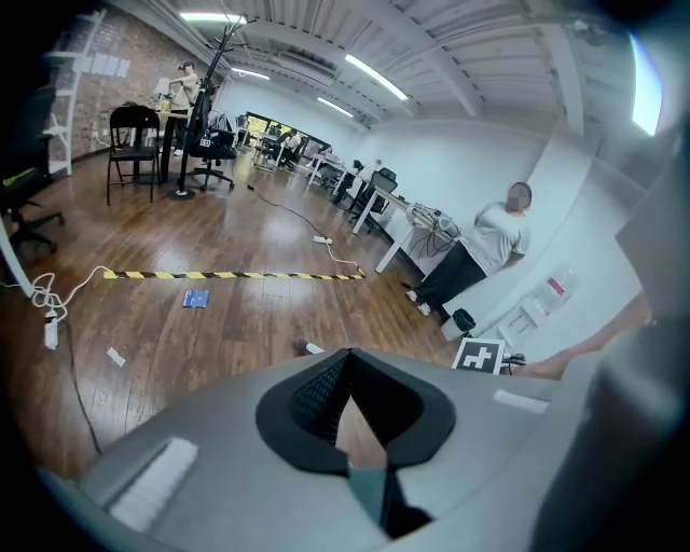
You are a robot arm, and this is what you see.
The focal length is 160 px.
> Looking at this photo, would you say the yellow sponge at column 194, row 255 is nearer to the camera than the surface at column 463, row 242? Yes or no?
Not in this picture.
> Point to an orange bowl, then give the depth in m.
No orange bowl in this image.
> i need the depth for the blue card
0.63 m.
